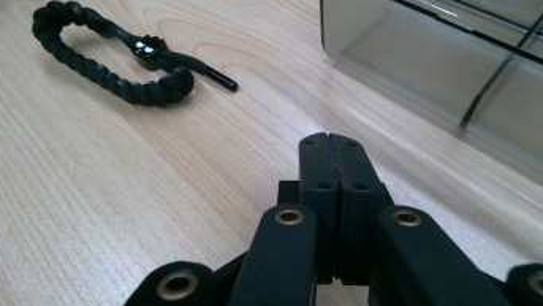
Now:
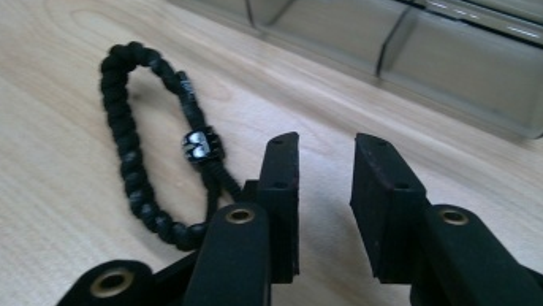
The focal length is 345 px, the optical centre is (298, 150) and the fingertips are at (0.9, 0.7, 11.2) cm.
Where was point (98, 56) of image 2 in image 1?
[254, 129]
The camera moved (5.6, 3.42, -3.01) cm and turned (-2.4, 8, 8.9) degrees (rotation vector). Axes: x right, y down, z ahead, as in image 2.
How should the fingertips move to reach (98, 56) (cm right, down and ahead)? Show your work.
In image 1: (254, 129)
Lens distortion: small
Without the rotation = (254, 129) rotated by (2.4, -8, -8.9) degrees = (200, 125)
Parallax in x = 200 - 98 = 102 px
Pixels from centre = 200 - 298 = -98 px
Depth = (focal length × move right - pixels from centre × move ahead) / parallax = (345 × 5.6 - (-98) × (-3.01)) / 102 = (1932 - 294.98) / 102 = 1637.02 / 102 = 16.0 cm
Right of the camera = (x - centre x) × depth / focal length = (98 - 298) × 16.0 / 345 = -9.3 cm
Down from the camera = (y - centre y) × depth / focal length = (56 - 150) × 16.0 / 345 = -4.4 cm
From the fingertips = (right, down, depth) - fingertips = (-9.3, -4.4, 16.0) - (0.9, 0.7, 11.2) = (-10.2, -5.1, 4.8) cm
Would closing now pinch that exact spot? no
